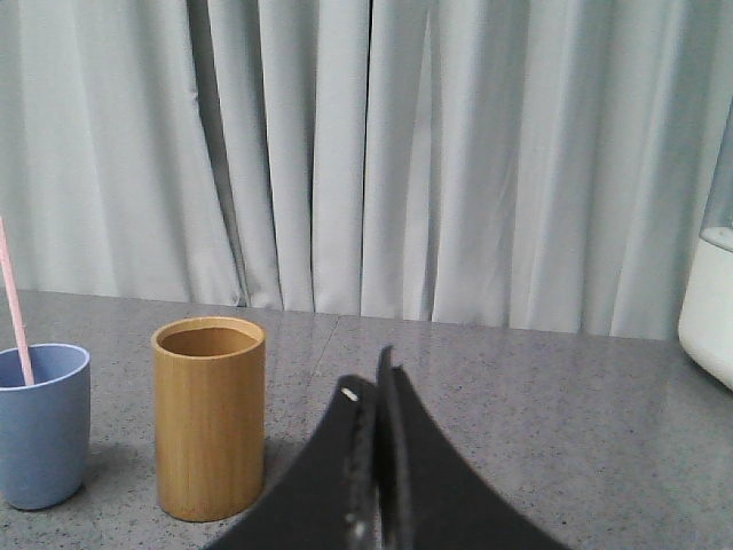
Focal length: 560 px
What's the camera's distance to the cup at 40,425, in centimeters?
39.7 centimeters

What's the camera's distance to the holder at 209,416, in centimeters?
39.5 centimeters

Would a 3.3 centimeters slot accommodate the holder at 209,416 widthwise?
no

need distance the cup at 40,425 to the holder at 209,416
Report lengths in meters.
0.117 meters

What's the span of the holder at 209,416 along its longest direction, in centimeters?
15.1 centimeters

